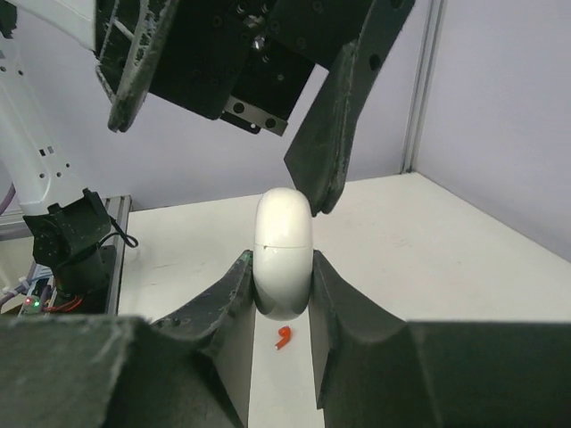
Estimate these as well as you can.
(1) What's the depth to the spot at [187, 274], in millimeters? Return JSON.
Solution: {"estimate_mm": 538}
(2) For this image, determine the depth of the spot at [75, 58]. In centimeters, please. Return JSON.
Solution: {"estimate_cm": 61.9}
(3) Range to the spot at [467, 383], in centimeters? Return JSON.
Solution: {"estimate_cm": 3.1}
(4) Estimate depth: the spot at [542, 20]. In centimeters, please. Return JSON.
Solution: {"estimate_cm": 56.9}
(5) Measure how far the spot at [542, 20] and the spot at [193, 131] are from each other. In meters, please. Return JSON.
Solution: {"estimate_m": 0.667}
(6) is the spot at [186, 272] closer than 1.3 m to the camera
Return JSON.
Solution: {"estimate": true}
